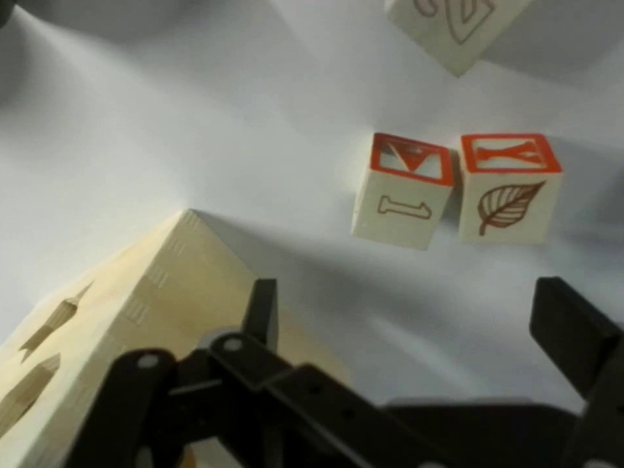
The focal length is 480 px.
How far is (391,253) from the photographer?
8.75 inches

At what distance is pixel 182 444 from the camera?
11.3cm

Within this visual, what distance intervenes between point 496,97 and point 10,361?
237mm

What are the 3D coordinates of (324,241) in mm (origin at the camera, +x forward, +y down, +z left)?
(224, 4, -6)

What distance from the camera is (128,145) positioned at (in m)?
0.207

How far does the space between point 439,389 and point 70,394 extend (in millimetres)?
205

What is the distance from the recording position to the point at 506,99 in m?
0.171

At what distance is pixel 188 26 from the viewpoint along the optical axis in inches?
6.80

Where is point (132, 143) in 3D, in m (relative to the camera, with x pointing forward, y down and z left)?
(0.207, -0.039, 0.078)

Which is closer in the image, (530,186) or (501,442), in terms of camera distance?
(501,442)

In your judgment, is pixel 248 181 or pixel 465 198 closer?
pixel 465 198

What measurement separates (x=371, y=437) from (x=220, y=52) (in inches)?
5.80

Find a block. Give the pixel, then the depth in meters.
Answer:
[510, 188], 0.159 meters

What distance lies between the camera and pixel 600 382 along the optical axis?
9.2 cm

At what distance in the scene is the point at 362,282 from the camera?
0.775ft

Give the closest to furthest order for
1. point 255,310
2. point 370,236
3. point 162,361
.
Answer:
point 162,361 → point 255,310 → point 370,236

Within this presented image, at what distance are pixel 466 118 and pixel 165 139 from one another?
0.401 feet

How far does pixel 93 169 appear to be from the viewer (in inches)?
8.61
